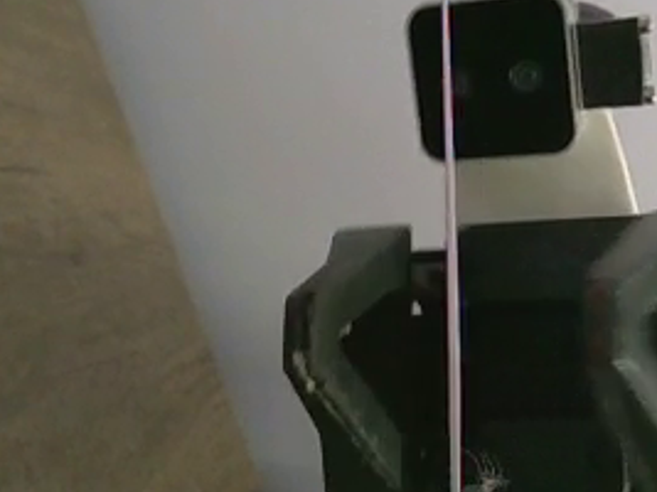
What's the camera's distance to the spot at 11,70? Don't use digits. -> sixty centimetres
Say which is more distant from the camera: the spot at 643,274 or the spot at 227,409. -> the spot at 227,409
Range to the spot at 33,404? Don't use digits. -> fifty centimetres
What is the depth value of the spot at 463,227? Don't use digits. -> twenty-five centimetres
depth of the spot at 119,212
Don't use digits. -> sixty-eight centimetres
What depth would a depth sensor at the camera report for the spot at 552,274? Don't use digits. -> twenty-three centimetres
